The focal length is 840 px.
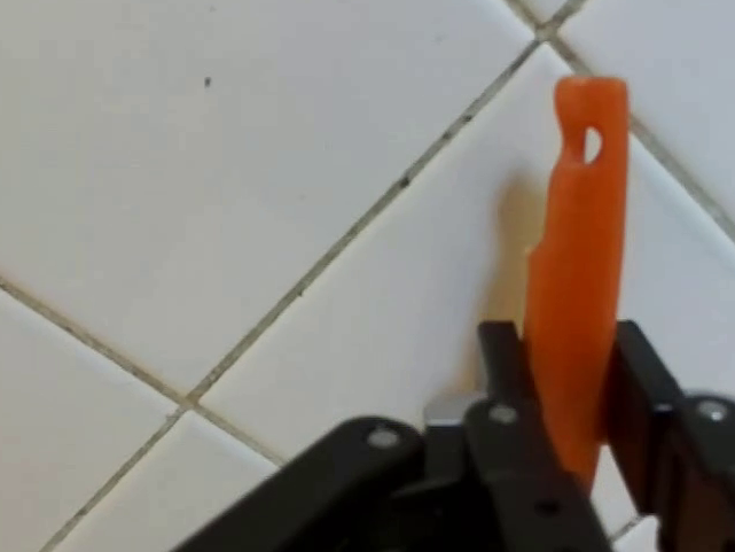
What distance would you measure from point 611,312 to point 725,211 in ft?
0.149

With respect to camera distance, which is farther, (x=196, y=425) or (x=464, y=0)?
(x=196, y=425)

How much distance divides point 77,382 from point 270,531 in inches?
4.08

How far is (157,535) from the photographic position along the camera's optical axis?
0.210 meters

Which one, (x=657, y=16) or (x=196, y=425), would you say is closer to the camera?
(x=657, y=16)

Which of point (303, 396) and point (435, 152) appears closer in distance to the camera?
point (435, 152)

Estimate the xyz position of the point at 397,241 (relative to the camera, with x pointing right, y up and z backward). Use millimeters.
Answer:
(6, 7, -178)

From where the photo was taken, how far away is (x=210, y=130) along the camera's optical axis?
16.6 centimetres

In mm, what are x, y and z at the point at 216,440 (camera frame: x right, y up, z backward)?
(-35, -38, -198)

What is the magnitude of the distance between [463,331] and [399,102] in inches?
2.13

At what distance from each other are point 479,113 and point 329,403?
75 mm

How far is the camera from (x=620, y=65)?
163 millimetres

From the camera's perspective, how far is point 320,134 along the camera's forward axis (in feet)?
0.548

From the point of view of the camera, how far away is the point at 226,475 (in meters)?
0.203

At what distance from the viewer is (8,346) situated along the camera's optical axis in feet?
0.606

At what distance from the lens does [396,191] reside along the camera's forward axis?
0.173m

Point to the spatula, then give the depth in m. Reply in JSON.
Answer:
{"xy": [585, 214], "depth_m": 0.149}

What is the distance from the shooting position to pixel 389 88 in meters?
0.163
